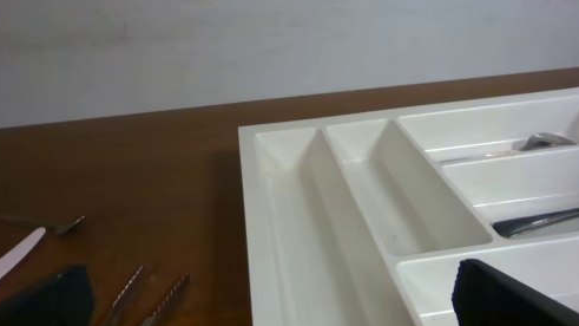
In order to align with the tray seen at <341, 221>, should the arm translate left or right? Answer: Right, judging by the image.
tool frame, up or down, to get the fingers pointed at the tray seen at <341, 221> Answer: Shift down.
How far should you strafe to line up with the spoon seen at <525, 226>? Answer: Roughly 22.2 cm right.
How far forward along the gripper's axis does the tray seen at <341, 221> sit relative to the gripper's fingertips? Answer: That'd be 21.2 cm.
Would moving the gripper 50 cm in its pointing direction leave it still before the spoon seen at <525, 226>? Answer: no
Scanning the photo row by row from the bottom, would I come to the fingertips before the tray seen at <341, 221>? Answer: Yes.
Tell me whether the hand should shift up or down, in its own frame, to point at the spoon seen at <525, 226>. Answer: You'd move down.
